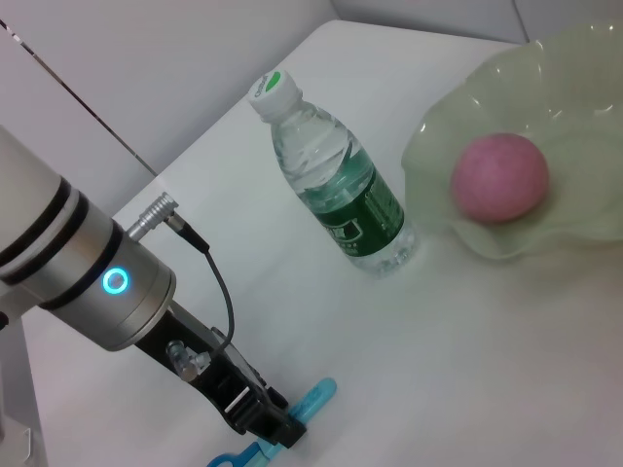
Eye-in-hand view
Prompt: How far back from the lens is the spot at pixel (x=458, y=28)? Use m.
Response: Approx. 0.640m.

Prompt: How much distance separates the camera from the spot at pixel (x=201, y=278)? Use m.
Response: Approx. 0.608m.

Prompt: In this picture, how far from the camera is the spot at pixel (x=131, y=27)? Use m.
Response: Approx. 0.774m.

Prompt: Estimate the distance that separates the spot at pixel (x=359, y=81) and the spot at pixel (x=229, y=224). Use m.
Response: Approx. 0.235m.

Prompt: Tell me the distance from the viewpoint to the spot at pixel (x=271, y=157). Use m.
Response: Approx. 0.703m.

